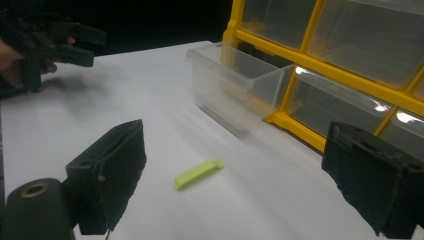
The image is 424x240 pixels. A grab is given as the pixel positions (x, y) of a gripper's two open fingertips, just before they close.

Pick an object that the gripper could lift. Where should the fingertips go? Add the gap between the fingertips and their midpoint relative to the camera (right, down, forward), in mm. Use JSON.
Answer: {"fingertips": [[191, 164], [208, 183]], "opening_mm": 35, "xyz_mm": [-15, 65, 261]}

